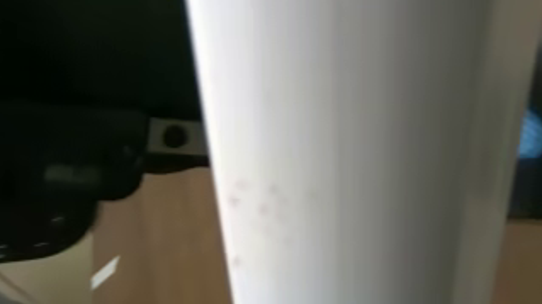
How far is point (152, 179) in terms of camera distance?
0.87 m

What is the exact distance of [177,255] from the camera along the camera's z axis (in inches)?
27.61

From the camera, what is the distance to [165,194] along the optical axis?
2.700 feet

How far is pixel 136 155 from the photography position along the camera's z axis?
5.10 inches

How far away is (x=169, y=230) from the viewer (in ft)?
2.47

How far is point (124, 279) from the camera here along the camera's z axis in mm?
731

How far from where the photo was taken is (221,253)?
65.6 centimetres

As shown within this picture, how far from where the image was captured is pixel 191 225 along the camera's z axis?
28.78 inches

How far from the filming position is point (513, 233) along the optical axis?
0.45 metres

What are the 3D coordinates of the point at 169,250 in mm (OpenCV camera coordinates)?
(-123, 121, 722)

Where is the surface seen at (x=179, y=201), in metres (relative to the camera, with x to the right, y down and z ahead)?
(-0.121, 0.066, 0.787)
